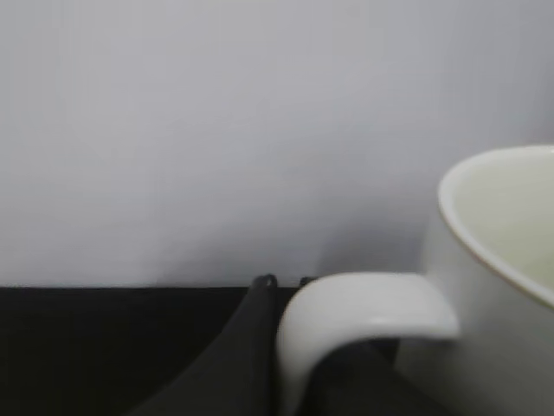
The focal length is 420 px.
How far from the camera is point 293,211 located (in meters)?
0.252

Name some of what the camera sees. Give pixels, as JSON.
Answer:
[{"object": "handle", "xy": [364, 307]}]

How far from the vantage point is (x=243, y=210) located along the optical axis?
0.823 feet

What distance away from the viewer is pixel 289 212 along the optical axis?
252 millimetres
